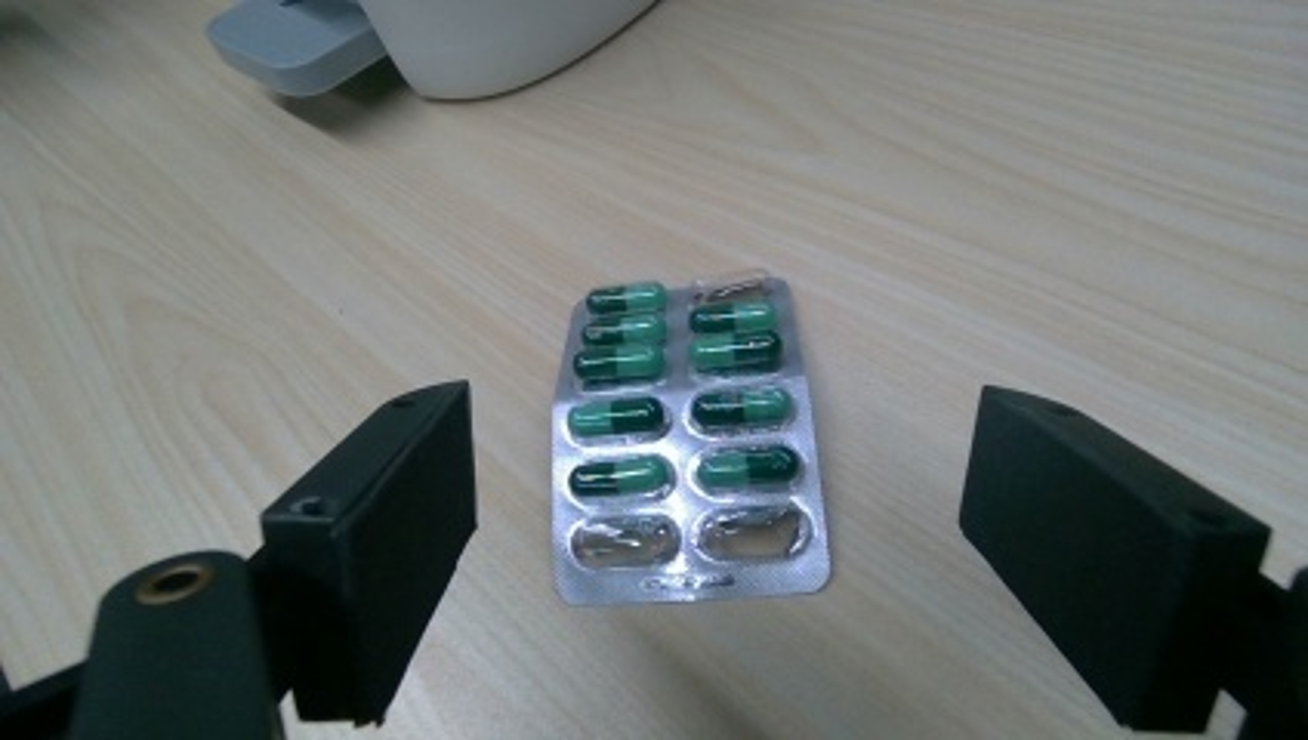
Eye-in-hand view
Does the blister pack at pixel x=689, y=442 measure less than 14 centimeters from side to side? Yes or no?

yes

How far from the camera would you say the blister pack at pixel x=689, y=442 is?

about 14.4 centimeters

